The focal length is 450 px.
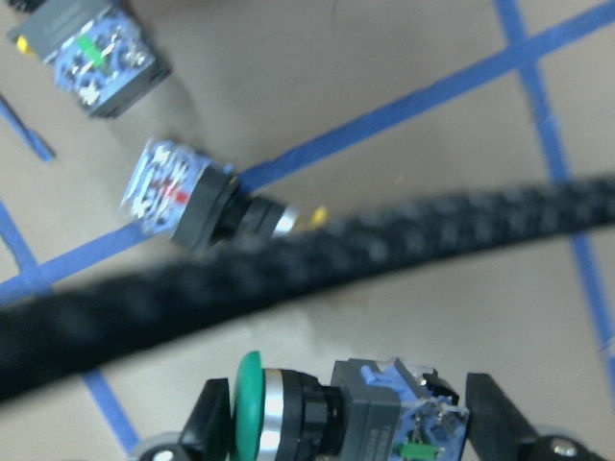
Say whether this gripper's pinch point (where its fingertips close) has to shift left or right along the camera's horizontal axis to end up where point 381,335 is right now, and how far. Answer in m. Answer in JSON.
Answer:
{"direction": "right", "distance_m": 0.023}

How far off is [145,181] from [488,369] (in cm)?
18.8

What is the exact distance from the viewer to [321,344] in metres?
0.220

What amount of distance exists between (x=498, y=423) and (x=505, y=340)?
0.116 meters

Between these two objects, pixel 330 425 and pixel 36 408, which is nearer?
pixel 330 425

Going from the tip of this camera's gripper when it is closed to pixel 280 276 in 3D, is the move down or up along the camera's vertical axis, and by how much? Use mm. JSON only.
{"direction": "up", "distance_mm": 38}

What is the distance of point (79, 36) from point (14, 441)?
0.634 ft

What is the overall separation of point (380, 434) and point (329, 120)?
0.130 metres

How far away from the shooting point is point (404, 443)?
0.137 metres

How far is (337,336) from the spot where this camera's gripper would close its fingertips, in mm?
60

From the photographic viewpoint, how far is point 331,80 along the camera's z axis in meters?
0.197

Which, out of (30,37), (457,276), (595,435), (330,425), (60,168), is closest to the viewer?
(330,425)

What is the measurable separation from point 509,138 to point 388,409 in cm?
14.0

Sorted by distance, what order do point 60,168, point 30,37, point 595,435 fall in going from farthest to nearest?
1. point 595,435
2. point 60,168
3. point 30,37

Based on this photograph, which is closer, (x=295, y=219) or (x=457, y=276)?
(x=295, y=219)

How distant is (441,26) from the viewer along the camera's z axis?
195 millimetres

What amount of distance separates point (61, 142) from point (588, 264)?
0.835 feet

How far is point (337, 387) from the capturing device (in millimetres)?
142

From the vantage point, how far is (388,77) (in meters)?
0.198

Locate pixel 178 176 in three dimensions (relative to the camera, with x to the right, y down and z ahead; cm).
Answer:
(-5.1, -2.2, 17.1)

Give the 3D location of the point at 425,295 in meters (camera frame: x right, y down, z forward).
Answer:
(0.056, 0.031, 0.219)

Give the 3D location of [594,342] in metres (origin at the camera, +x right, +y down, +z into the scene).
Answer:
(0.147, 0.057, 0.230)

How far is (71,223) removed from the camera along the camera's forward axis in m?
0.201

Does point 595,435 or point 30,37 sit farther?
point 595,435

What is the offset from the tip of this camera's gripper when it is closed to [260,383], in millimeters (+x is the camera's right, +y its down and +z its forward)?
(-27, -12, -27)

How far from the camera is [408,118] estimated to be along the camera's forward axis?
0.202 metres

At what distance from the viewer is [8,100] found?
189 mm
